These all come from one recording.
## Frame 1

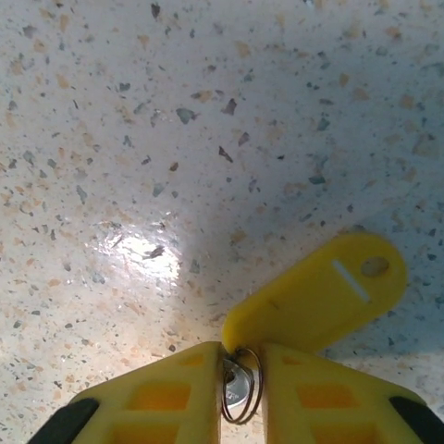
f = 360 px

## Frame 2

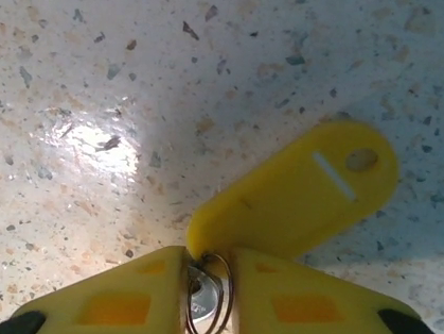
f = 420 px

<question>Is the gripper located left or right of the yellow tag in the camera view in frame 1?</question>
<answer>Left</answer>
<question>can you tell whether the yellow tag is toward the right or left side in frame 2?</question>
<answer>Right</answer>
